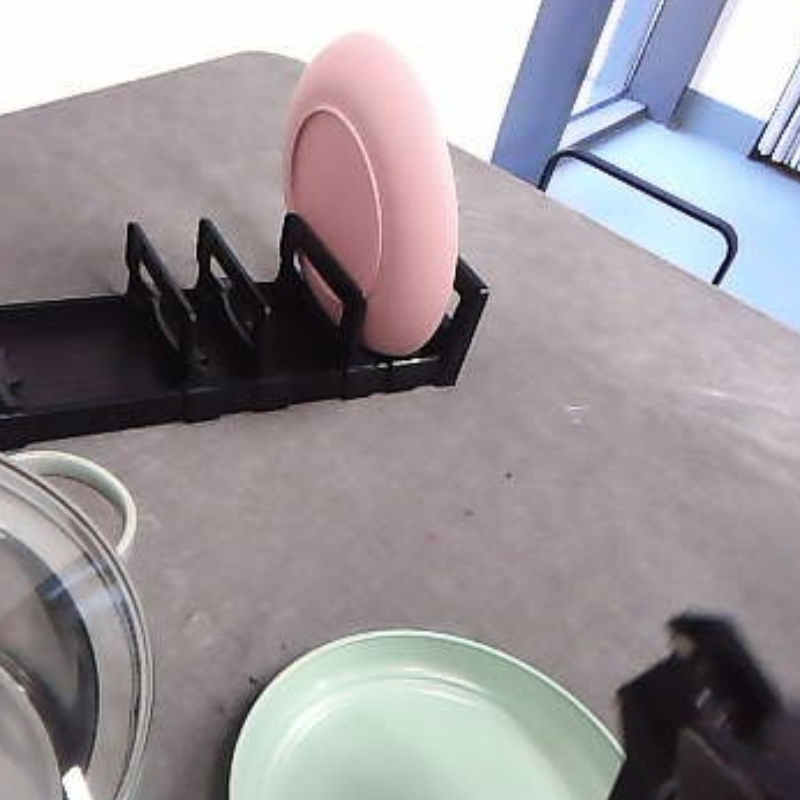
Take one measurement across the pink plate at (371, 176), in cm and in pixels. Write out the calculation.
Real size ≈ 18.6 cm
Opposite edges: (372, 35), (372, 347)
Size in pixels = 347 - 35 = 312 px
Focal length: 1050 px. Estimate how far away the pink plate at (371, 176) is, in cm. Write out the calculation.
Depth = focal length * real size / size in pixels = 1050 * 18.6 / 312 = 62.6 cm
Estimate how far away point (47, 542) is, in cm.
39.8
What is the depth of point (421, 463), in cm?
68.1
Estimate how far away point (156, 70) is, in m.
1.02
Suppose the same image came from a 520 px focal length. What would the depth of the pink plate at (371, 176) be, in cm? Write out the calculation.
Depth = focal length * real size / size in pixels = 520 * 18.6 / 312 = 31.0 cm
